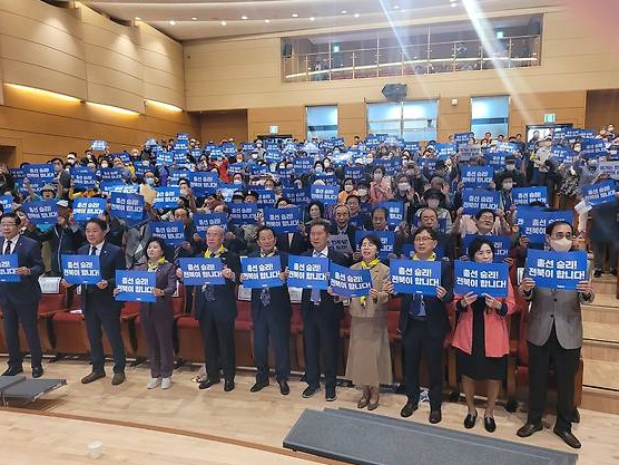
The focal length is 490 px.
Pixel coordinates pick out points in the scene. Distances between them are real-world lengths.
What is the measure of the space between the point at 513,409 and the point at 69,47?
1356 centimetres

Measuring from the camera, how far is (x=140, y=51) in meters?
15.5

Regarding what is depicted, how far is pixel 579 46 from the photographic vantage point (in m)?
13.5

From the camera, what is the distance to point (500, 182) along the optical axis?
5.80 meters

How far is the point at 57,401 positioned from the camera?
370 cm

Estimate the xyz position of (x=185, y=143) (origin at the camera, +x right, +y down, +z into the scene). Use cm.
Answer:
(-278, -200, 1114)

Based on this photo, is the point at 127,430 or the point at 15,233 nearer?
the point at 127,430

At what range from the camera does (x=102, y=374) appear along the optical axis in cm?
410

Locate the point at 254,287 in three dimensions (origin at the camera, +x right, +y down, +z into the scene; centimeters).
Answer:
(-39, 39, 347)

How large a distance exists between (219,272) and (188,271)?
228 millimetres

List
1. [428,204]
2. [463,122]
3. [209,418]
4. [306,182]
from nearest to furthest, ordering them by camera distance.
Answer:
[209,418]
[428,204]
[306,182]
[463,122]

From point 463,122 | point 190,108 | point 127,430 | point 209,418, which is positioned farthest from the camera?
point 190,108

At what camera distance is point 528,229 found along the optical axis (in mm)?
3766

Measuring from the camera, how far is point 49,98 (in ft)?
41.4

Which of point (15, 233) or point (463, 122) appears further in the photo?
point (463, 122)

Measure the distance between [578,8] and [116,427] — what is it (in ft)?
45.0

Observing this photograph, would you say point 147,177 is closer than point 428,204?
No

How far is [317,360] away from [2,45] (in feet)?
37.2

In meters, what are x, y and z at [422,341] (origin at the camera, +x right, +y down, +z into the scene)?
(0.73, 0.71, 3.12)

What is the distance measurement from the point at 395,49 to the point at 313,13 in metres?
2.91

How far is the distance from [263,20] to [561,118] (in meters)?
9.27

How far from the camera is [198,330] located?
4137mm

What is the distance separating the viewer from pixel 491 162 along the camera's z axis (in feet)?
24.0
